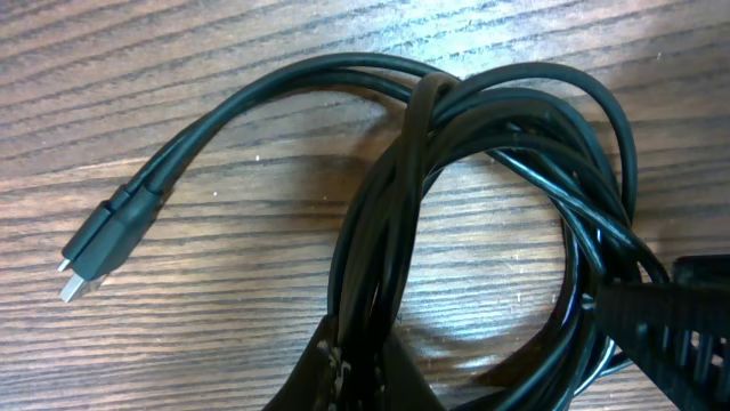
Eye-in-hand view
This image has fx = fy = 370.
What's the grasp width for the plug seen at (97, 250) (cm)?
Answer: 2cm
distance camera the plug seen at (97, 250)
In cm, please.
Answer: 13cm
